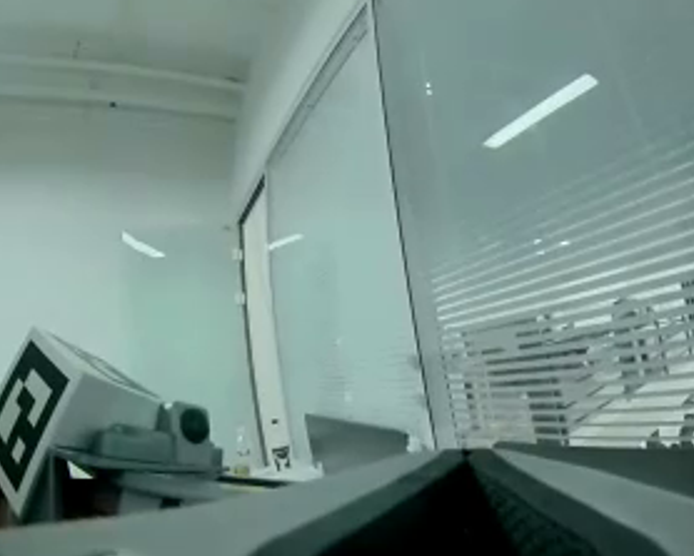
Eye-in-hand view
measured depth of the spot at pixel [662, 305]: 37.8 cm
measured depth of the spot at pixel [547, 158]: 54.3 cm
measured depth of the spot at pixel [453, 73]: 75.7 cm
measured depth of the spot at pixel [240, 243]: 289.8 cm
